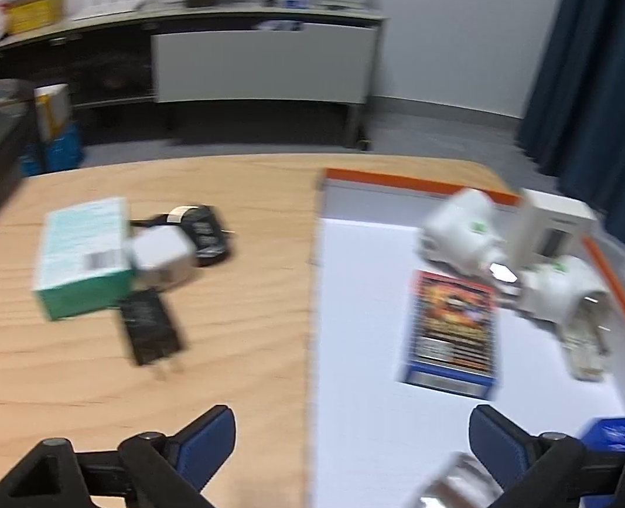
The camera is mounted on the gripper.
Q: What's the depth of the tray located at (356, 334) in this frame in inches?
A: Close to 11.1 in.
Q: What's the depth of the green box located at (84, 256) in this frame in inches?
A: Close to 11.0 in.
Q: What's the depth of the point at (200, 116) in this frame in inches?
A: Close to 59.3 in.
Q: What's the depth of the point at (462, 293) in this frame in inches?
A: Close to 11.4 in.
Q: What's the depth of the point at (171, 7) in this frame in inches?
A: Close to 46.6 in.
Q: What's the depth of the point at (372, 342) in this frame in inches?
A: Close to 10.8 in.
Q: How far are the green box located at (84, 256) and the point at (171, 7) from each other in inches?
A: It's about 48.7 in.
Q: So how far away from us is the point at (85, 445) in this picture in inches?
A: Approximately 8.0 in.
